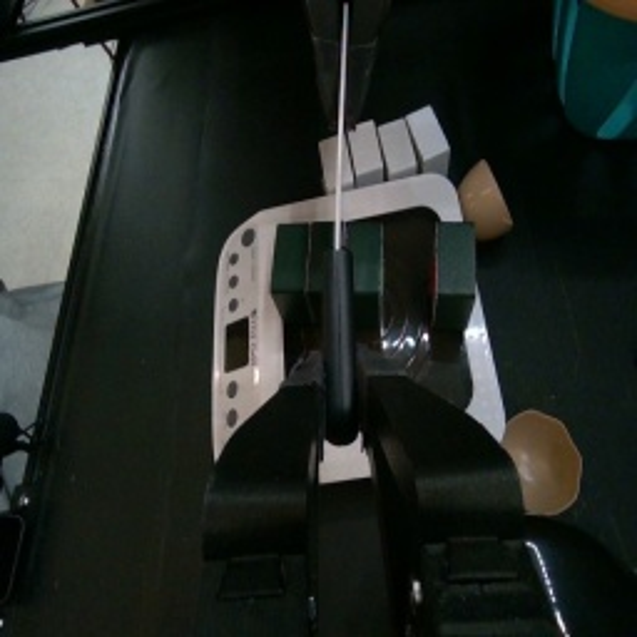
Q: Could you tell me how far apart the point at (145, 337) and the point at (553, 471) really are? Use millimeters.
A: 313
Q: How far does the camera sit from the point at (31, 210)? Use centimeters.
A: 155.9
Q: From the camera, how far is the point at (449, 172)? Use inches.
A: 13.4
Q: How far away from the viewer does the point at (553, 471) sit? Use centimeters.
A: 23.5
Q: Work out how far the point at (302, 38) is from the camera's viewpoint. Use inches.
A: 17.2
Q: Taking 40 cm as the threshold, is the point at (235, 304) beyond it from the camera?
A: no
